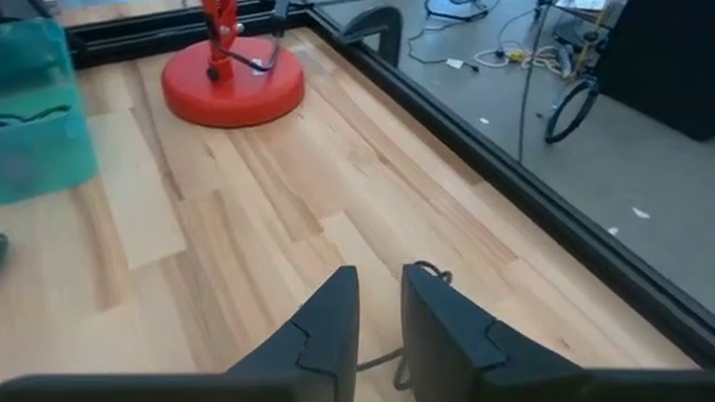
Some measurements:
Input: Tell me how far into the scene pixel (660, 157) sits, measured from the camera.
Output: Its depth is about 1934mm.
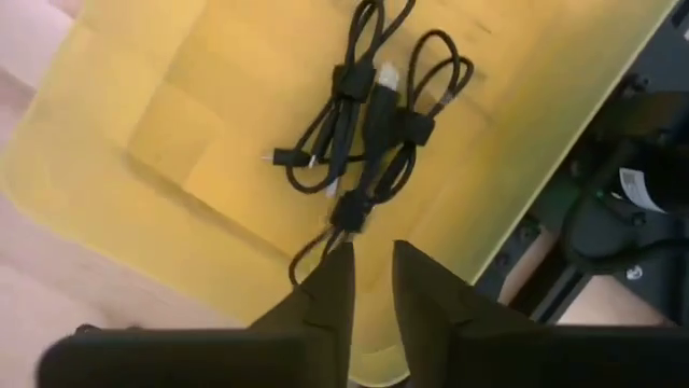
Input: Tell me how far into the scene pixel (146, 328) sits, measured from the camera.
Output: Its depth is about 221mm.
